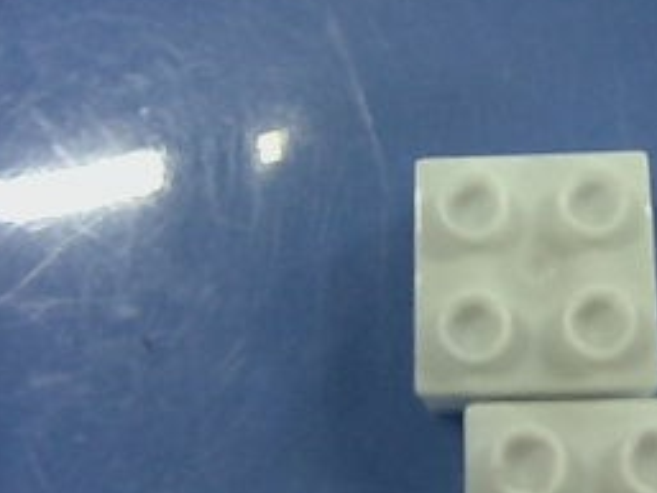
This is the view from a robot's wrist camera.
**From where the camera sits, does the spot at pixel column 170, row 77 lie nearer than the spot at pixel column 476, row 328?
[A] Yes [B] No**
B

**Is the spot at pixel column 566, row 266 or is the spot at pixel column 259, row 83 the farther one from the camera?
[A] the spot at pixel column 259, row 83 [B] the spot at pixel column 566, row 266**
A

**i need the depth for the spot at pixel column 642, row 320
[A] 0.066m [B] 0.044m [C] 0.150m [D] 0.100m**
C

